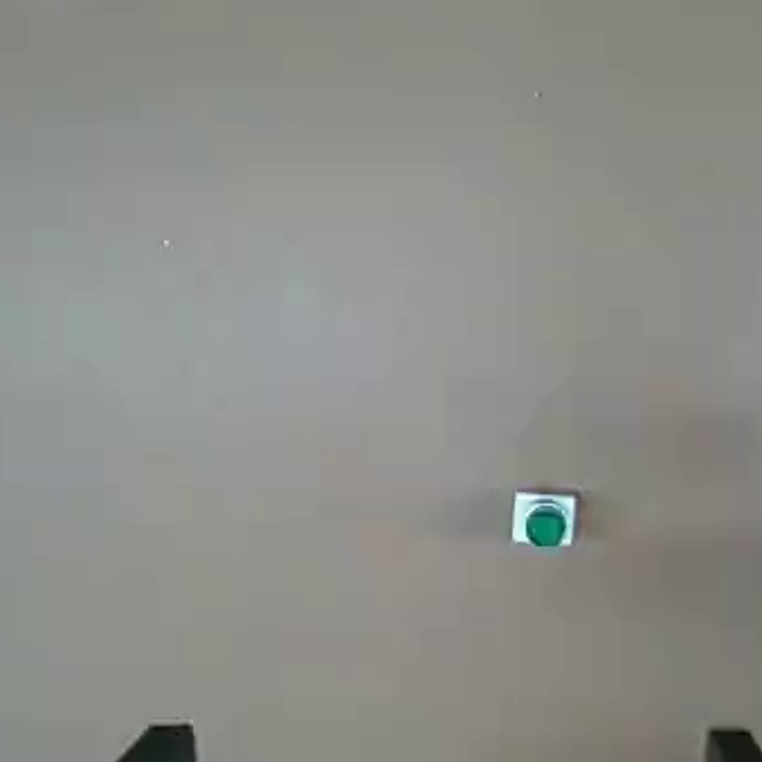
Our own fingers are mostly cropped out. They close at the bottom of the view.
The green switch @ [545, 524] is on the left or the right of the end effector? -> right
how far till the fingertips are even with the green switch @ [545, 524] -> 0.356 m
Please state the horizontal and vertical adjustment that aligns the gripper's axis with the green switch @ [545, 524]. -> 0.027 m to the right / 0.033 m down
